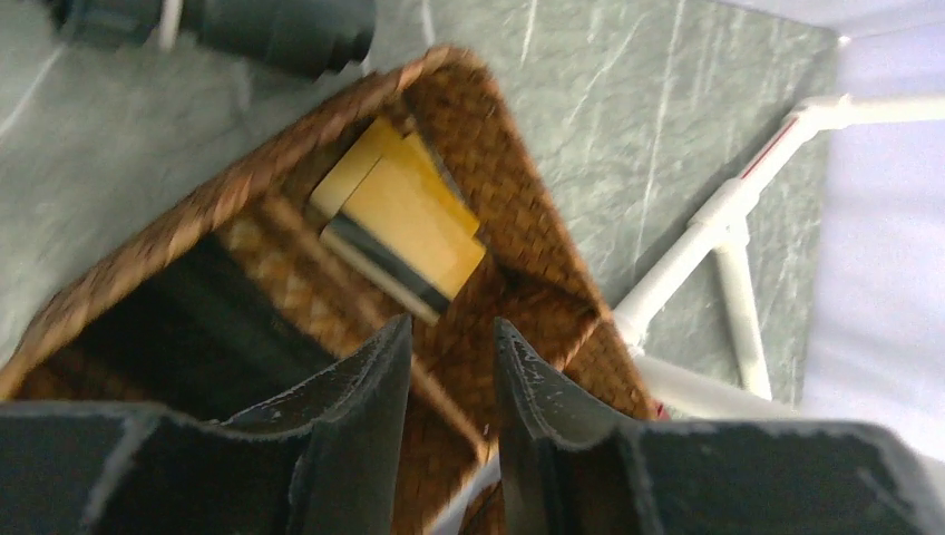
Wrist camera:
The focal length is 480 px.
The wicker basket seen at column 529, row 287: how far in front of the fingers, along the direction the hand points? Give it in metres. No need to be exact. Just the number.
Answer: 0.10
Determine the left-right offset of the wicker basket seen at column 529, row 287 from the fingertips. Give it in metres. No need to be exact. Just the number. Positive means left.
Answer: -0.04
